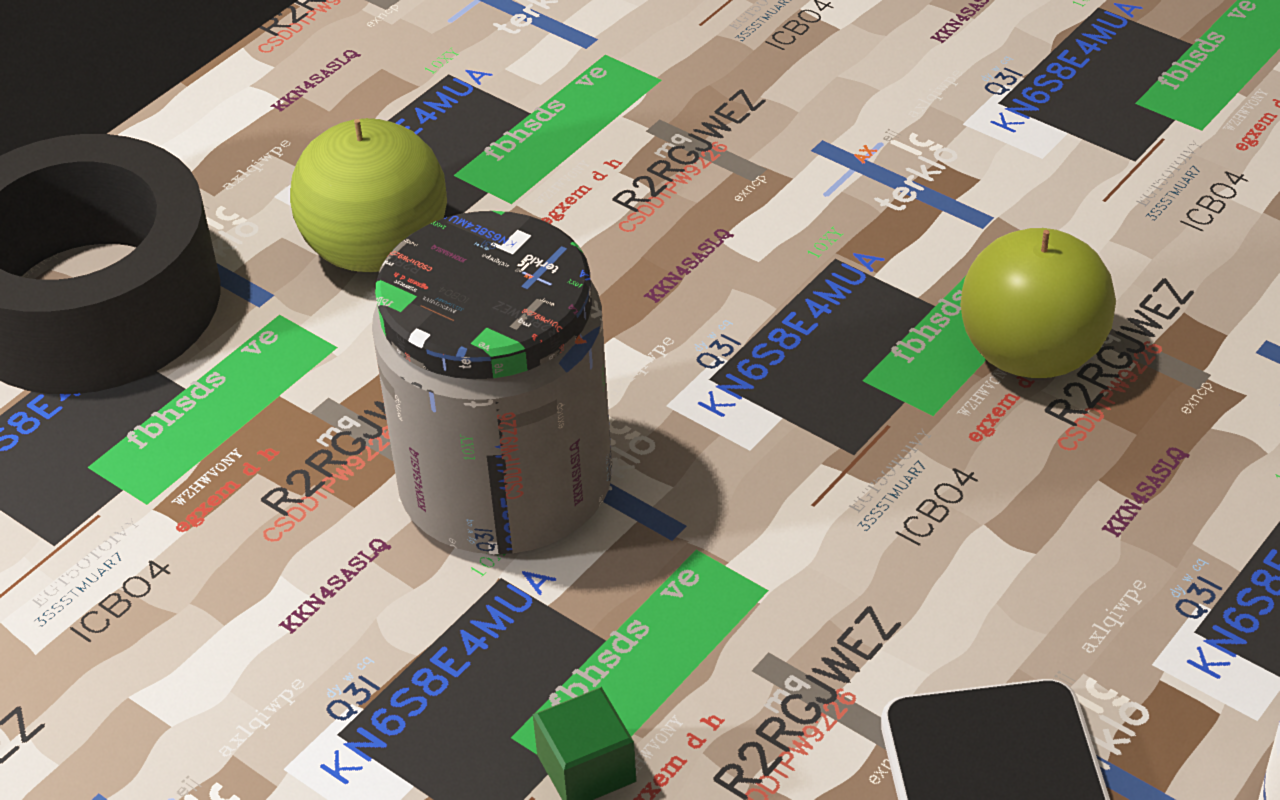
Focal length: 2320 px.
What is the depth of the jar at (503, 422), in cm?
89.5
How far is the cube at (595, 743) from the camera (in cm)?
86.7
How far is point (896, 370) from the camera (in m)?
0.97
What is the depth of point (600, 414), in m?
0.88
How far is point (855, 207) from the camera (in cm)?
104.2
